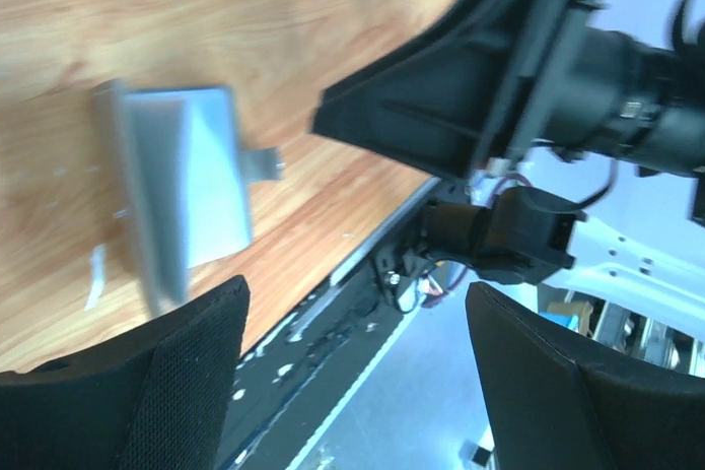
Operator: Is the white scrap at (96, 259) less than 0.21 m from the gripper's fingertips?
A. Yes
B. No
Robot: A.
